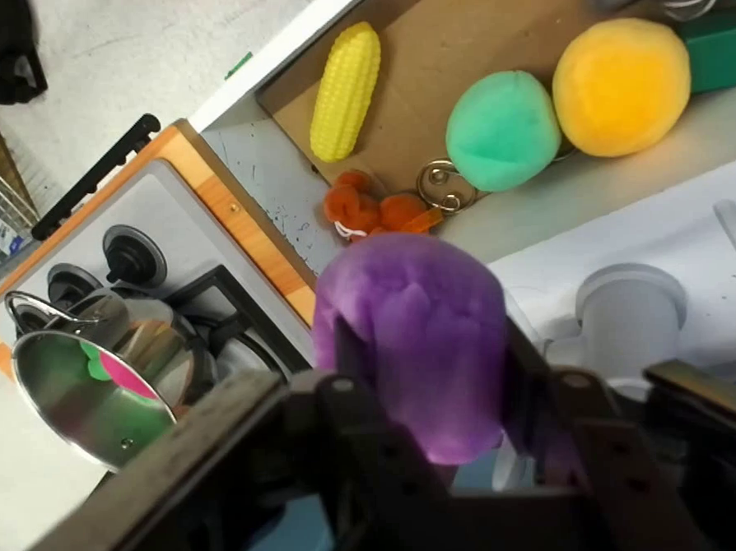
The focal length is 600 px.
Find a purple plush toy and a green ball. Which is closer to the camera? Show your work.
Purple plush toy: at (412, 305), depth ≈ 15.7 cm
Green ball: at (502, 131), depth ≈ 36.2 cm
Compare the depths: 15.7 < 36.2
Closer: purple plush toy
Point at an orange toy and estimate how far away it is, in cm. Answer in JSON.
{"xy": [402, 212], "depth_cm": 42.8}
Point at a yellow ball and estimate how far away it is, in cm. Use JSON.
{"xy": [621, 86], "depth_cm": 31.6}
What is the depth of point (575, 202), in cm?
34.4
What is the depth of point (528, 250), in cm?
33.9
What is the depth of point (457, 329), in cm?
15.7
